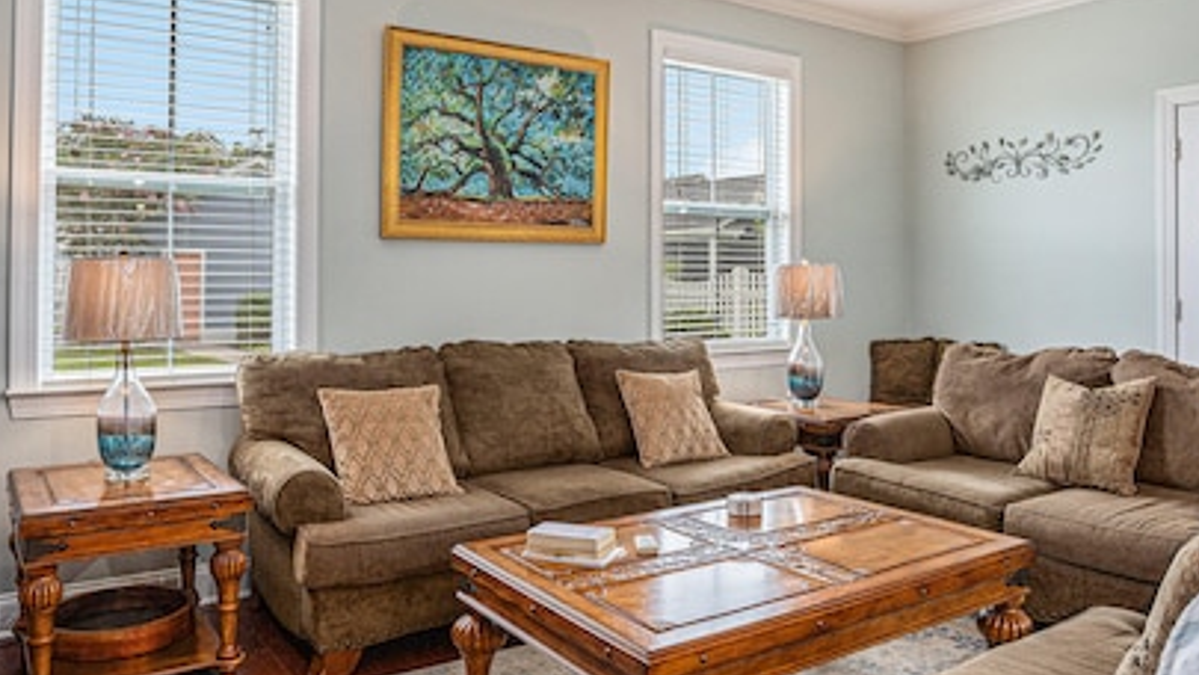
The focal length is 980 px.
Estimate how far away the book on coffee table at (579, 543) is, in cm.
254.9
